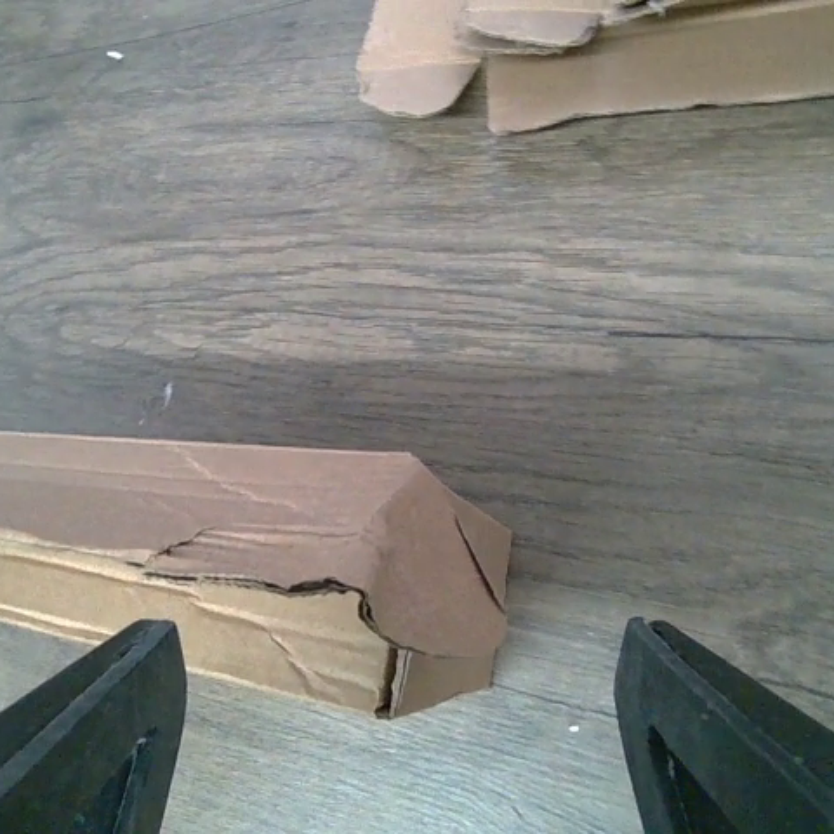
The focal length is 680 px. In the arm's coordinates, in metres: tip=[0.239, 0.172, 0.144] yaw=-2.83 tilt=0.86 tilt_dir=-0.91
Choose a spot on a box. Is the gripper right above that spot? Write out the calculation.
Box: pixel (332, 577)
Spot straight below the gripper: (556, 667)
Offset right in the image ≈ -0.020 m
Offset up in the image ≈ 0.015 m
Image right, in the arm's axes = (cos(yaw), sin(yaw)) = (cos(-2.83), sin(-2.83)) = (-0.952, -0.307)
Image up, in the arm's axes = (-sin(yaw), cos(yaw)) = (0.307, -0.952)
Move = offset right × image right + offset up × image up = -0.020 × (-0.952, -0.307) + 0.015 × (0.307, -0.952) = (0.024, -0.008) m
Target = tip + move = (0.239, 0.172) + (0.024, -0.008) = (0.263, 0.164) m
Distance to move = √(0.024² + (-0.008)²) = 0.025 m
Lined up (within 0.02 m)? 0.025 ≥ 0.02, so no
